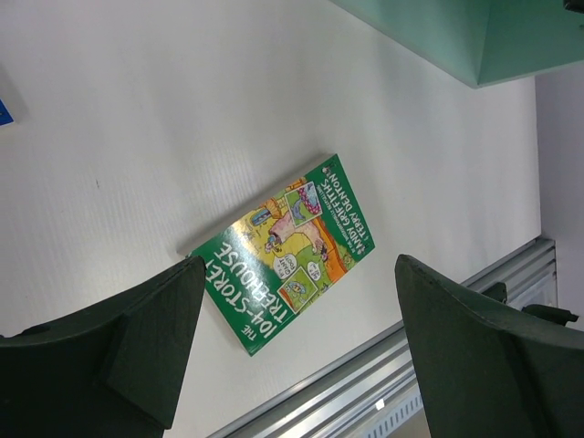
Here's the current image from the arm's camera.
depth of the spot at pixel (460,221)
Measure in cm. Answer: 57.1 centimetres
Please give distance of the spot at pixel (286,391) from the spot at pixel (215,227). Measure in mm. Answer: 220 millimetres
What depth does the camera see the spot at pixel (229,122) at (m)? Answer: 0.351 metres
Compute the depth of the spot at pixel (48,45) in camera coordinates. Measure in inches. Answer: 10.6 inches
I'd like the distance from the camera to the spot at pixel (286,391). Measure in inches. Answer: 16.5 inches
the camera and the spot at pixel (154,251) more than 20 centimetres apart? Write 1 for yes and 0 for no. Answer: 1
